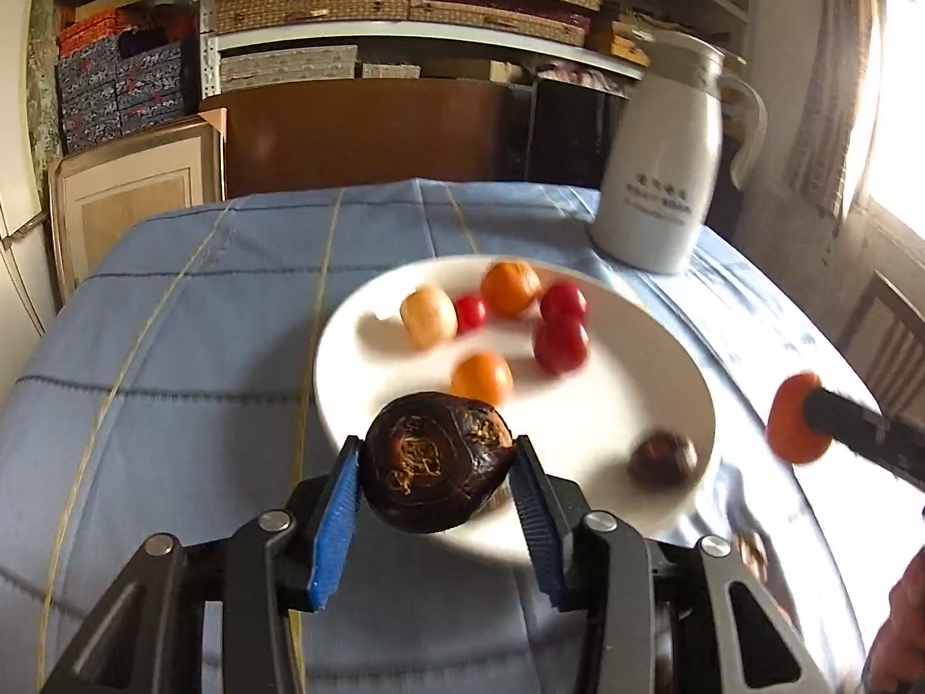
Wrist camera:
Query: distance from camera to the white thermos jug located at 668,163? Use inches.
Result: Approximately 13.7 in
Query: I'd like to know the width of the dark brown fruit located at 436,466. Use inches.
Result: Approximately 1.7 in
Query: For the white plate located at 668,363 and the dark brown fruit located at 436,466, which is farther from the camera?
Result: The white plate
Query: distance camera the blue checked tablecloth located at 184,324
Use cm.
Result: Approximately 28.8 cm
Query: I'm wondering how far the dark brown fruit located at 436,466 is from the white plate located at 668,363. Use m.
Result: Approximately 0.231 m
